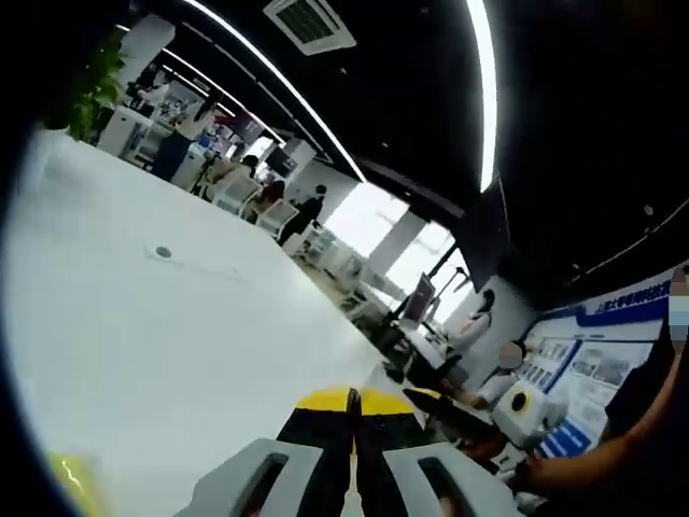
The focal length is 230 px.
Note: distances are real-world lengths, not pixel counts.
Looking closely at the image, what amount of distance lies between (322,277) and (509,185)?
3.77 meters

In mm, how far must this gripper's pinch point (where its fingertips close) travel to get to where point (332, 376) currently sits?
385

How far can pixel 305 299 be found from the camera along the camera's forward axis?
762 mm

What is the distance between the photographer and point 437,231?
15.840 feet

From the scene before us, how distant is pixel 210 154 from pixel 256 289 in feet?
10.16

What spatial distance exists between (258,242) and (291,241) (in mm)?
3185

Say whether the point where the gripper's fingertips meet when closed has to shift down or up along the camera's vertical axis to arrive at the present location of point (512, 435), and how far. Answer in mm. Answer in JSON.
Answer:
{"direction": "down", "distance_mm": 124}

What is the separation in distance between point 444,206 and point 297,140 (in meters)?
4.33

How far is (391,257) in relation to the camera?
5033 millimetres

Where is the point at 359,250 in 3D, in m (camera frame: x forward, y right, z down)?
(5.332, 0.080, -0.701)

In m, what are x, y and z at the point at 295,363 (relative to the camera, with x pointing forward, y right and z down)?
(0.416, -0.118, 0.163)

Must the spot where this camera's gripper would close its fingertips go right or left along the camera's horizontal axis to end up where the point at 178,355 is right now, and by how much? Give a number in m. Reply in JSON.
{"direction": "left", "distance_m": 0.229}

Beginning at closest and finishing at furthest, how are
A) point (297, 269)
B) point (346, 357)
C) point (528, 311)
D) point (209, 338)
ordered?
1. point (209, 338)
2. point (346, 357)
3. point (297, 269)
4. point (528, 311)

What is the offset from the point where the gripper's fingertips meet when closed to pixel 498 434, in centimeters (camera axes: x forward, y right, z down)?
(6.5, 17.9, 13.9)

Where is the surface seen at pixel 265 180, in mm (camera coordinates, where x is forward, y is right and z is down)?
(3195, -1445, -1599)

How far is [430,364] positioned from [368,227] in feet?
15.99

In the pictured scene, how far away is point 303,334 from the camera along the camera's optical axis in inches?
21.42

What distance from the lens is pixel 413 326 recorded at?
3.508ft

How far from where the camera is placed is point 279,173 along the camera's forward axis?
10.716 feet

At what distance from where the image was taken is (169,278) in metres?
0.31

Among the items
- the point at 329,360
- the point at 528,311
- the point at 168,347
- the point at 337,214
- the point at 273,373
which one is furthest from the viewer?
the point at 337,214

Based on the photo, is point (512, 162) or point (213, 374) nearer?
point (213, 374)

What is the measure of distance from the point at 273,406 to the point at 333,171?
6.49m

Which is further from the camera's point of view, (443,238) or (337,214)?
(337,214)

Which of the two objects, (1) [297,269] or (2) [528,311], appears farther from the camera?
(2) [528,311]

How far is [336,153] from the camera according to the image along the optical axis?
5436 millimetres

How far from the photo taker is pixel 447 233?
15.503 ft
